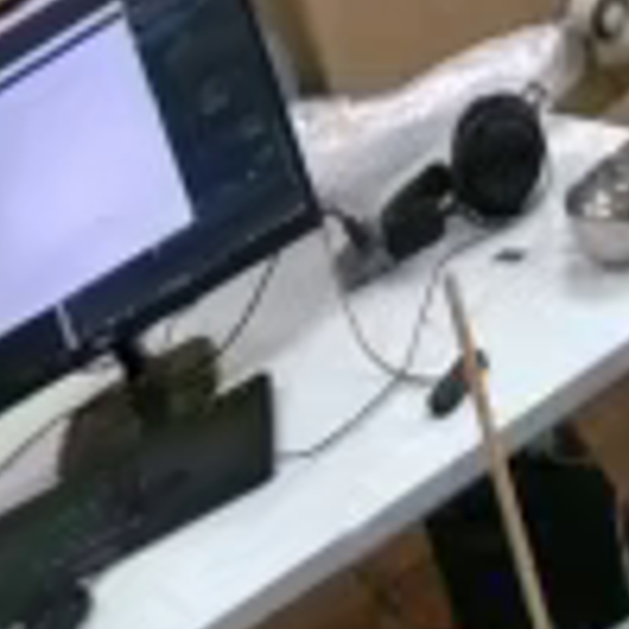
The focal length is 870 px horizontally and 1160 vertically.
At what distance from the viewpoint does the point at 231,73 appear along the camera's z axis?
3.221 ft

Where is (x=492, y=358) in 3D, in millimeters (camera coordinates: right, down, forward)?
(159, 29, 802)

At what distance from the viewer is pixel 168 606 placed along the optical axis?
28.60 inches

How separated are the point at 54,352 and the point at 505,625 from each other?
56.2 centimetres

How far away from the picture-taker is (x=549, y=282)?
862mm

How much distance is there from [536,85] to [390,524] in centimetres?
59.2

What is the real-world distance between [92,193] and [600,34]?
6.542 ft

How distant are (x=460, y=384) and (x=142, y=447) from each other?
35.5cm

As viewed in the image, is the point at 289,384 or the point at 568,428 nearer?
the point at 289,384

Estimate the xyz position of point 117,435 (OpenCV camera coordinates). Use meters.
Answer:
(-0.229, 0.104, 1.009)

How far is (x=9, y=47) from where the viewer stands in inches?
38.01

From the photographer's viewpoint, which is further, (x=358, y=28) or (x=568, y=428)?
(x=358, y=28)

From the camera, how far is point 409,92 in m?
1.099

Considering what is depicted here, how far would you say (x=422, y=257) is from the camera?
104.5 centimetres

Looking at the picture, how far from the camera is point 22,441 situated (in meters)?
1.163

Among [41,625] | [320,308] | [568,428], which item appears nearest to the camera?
[41,625]

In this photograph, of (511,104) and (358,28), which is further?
(358,28)

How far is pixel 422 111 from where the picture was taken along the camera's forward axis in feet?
3.595

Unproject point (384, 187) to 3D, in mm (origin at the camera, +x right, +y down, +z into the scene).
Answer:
(88, -125, 1124)

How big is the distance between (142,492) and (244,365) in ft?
0.692

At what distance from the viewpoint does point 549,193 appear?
102.3 centimetres

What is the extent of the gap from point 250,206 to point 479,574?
0.417m

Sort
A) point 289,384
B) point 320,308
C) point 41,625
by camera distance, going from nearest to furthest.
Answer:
point 41,625 → point 289,384 → point 320,308
